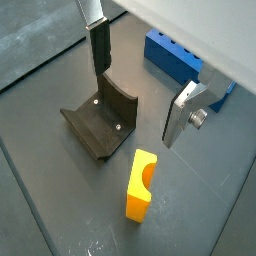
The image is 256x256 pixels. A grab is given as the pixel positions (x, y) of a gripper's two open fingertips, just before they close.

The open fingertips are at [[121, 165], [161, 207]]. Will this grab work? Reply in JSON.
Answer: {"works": true}

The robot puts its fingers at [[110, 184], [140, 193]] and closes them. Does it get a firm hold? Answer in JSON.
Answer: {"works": false, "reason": "finger_hits_object"}

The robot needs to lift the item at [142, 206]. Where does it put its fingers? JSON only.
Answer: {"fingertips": [[123, 178], [152, 189]]}

